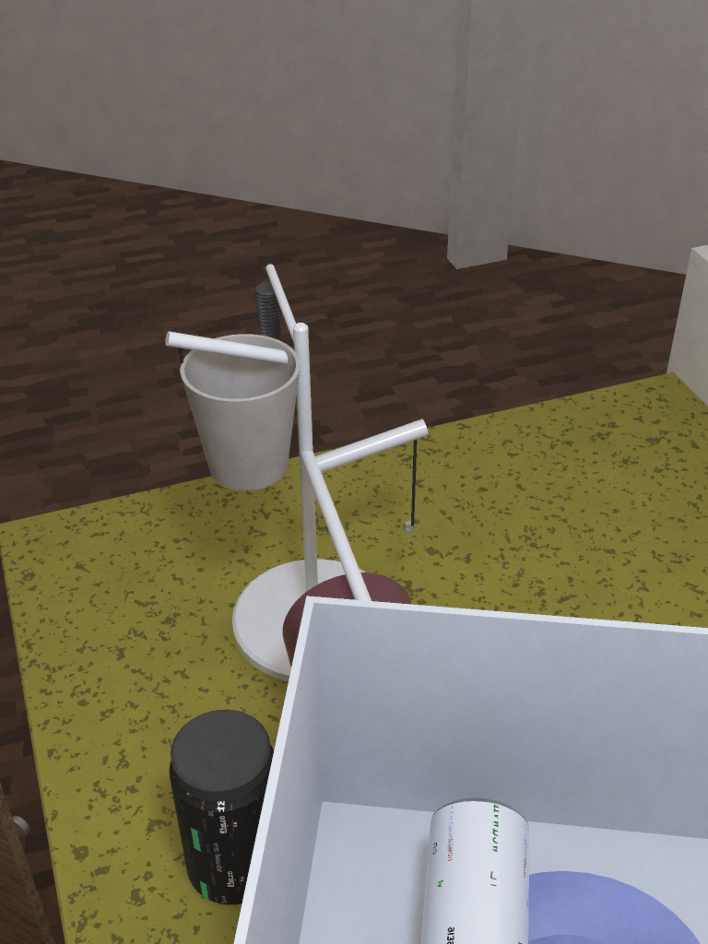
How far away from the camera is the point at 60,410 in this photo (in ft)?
9.182

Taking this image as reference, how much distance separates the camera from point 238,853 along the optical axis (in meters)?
0.763

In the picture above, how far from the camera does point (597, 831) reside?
0.848 meters

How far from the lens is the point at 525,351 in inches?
117.53

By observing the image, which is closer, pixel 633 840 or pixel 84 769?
pixel 633 840

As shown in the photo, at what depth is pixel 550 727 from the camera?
783 millimetres

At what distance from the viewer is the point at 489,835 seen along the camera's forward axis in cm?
72.4

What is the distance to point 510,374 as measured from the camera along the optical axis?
9.526 ft

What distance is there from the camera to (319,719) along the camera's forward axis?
2.649 ft

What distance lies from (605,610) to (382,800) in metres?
0.292

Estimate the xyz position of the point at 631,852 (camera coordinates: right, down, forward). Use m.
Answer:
(0.204, 0.279, 0.834)

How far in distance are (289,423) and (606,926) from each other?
402mm

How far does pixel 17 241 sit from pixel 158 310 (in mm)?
636

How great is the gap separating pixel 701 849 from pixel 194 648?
44.3cm

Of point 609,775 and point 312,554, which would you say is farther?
point 312,554

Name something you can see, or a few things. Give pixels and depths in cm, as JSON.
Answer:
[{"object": "jar", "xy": [219, 798], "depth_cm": 72.6}]

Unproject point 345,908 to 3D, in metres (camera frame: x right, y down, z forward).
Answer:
(-0.006, 0.308, 0.802)

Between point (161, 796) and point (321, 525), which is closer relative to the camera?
point (161, 796)
